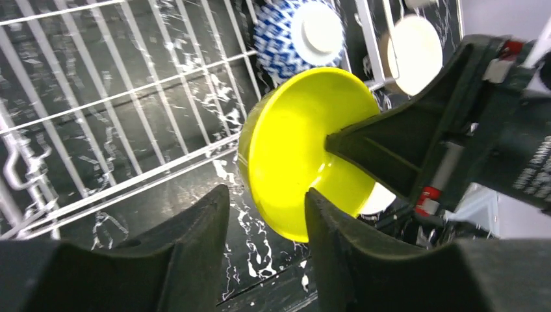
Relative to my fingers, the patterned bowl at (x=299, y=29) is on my right.
